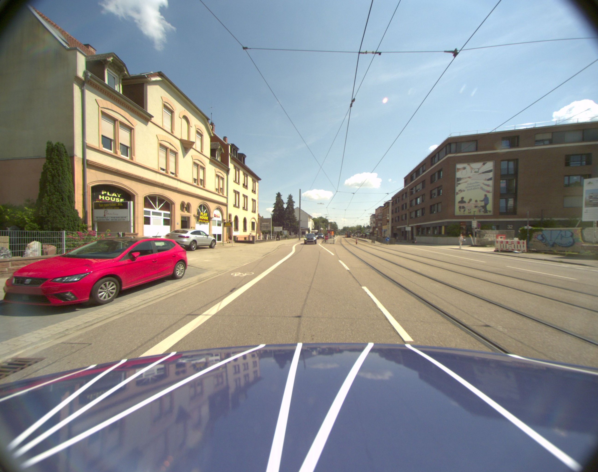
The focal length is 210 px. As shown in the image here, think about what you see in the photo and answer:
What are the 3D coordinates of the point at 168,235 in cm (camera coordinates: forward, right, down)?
(1456, -916, -19)

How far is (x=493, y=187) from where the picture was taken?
107 feet

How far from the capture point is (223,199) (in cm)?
2518

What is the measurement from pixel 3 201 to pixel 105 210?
18.3 ft

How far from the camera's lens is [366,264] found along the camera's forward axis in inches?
437

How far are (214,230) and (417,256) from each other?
789 inches

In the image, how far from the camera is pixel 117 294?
5.03 meters

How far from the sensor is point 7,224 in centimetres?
928

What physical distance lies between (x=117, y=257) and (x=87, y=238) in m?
6.45

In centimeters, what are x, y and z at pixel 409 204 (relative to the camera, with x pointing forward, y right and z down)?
(5361, 2797, -877)

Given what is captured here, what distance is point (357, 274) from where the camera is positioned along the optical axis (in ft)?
26.9

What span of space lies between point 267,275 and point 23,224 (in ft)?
35.4

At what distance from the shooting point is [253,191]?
35.8 metres

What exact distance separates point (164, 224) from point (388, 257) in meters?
17.2

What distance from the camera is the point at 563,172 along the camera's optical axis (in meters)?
30.0

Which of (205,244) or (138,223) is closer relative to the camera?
(138,223)

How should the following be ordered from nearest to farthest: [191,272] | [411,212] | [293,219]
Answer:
[191,272]
[411,212]
[293,219]

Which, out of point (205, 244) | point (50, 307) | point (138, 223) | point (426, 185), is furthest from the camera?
point (426, 185)

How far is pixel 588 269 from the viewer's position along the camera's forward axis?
1019 cm

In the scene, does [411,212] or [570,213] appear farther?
[411,212]

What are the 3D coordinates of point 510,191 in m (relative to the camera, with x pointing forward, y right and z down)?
(32.94, 33.02, -7.31)

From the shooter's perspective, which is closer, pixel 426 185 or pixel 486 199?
pixel 486 199

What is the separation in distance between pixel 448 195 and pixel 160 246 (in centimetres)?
4024
